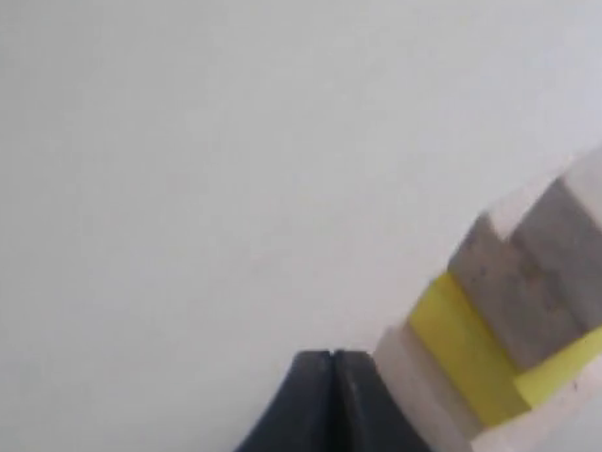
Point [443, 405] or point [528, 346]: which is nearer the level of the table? Point [443, 405] is lower.
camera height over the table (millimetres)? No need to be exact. It's 379 millimetres up.
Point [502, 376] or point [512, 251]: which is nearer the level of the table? Point [502, 376] is lower.
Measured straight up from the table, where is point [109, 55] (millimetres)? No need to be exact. It's 0 millimetres up.
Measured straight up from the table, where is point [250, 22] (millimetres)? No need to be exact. Its height is 0 millimetres.
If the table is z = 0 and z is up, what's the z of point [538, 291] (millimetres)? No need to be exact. It's 185 millimetres up.
